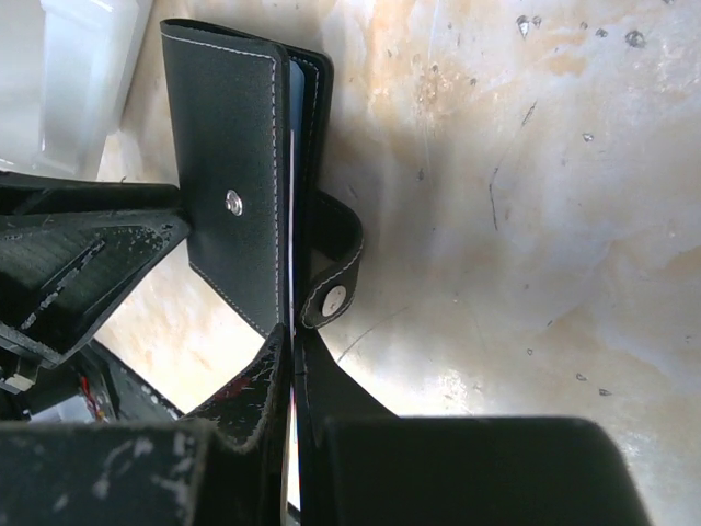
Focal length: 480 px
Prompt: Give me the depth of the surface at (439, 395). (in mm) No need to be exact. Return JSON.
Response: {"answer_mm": 153}

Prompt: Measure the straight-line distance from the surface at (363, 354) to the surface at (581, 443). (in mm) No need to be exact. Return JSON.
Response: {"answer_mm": 140}

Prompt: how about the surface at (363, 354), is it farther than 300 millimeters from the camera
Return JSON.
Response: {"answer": false}

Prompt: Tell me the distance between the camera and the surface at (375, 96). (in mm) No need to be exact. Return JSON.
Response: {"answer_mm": 132}

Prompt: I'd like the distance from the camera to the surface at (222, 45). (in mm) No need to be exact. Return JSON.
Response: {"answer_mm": 135}

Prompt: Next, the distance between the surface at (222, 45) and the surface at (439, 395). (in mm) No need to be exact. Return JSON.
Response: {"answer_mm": 125}

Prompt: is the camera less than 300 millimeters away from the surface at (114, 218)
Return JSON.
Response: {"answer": true}

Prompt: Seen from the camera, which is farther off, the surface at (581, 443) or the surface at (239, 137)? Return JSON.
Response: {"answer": "surface at (239, 137)"}

